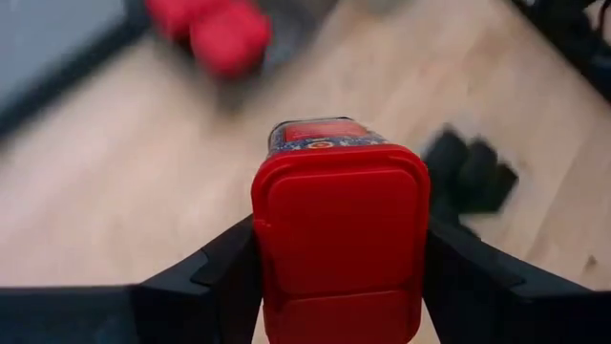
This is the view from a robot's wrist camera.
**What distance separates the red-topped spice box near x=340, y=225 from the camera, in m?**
0.080 m.

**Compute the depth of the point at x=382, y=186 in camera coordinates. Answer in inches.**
3.1 in.

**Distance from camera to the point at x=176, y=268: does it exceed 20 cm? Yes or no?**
No.

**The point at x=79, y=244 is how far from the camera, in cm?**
28.5 cm.

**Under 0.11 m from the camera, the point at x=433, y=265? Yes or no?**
Yes.

